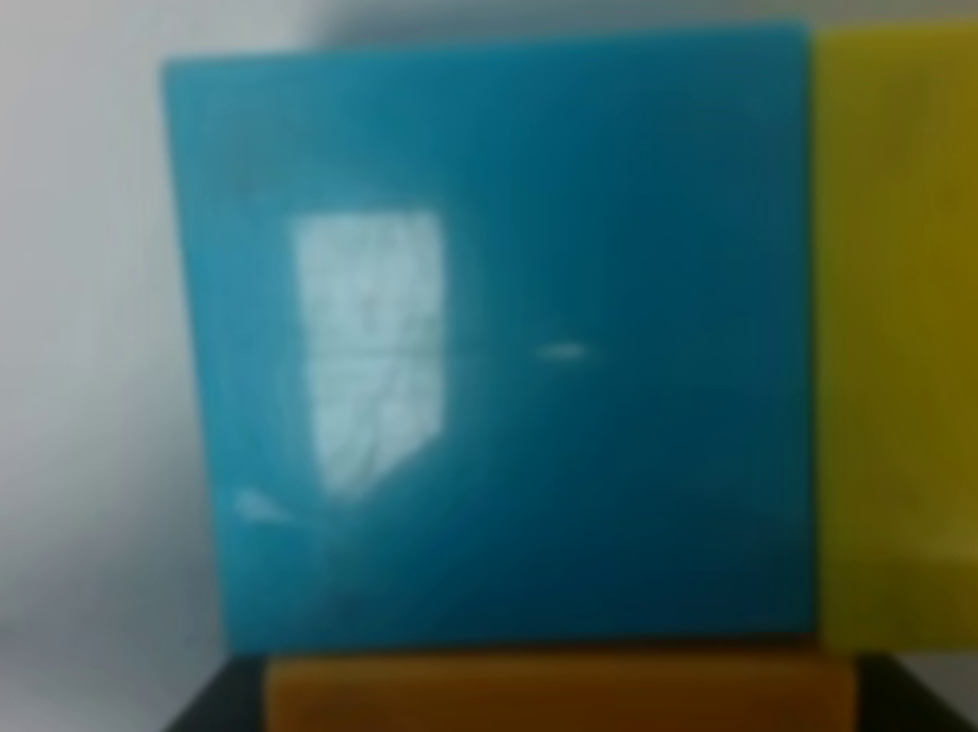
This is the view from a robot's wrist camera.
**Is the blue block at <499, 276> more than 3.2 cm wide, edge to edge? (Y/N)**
Y

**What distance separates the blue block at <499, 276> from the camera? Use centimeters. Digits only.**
8.6

